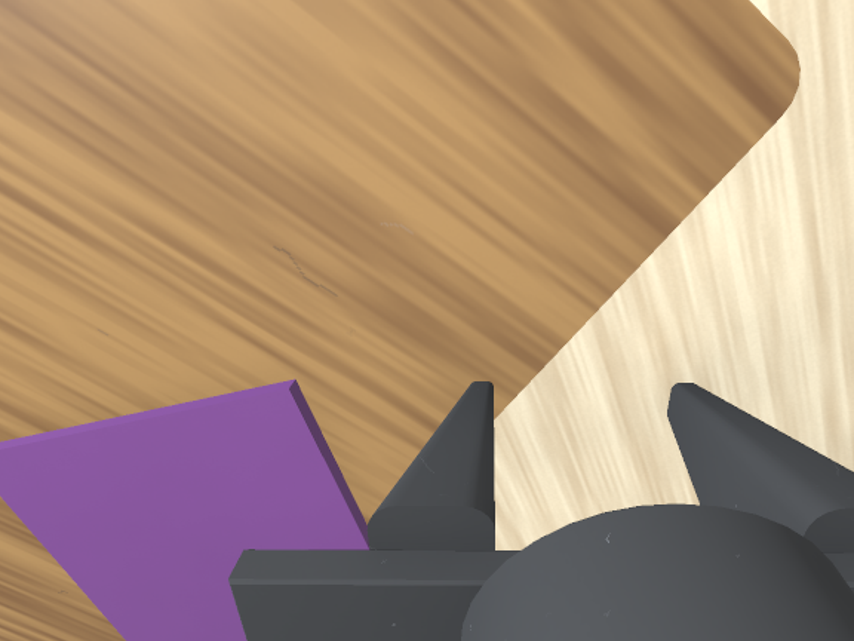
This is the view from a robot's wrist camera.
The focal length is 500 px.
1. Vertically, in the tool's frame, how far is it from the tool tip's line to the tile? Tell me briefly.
42 millimeters down relative to the gripper axis.
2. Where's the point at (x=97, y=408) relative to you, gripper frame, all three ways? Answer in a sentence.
Move the gripper 140 millimeters left, 8 millimeters down and 7 millimeters forward.
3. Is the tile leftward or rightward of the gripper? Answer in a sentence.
That's left.
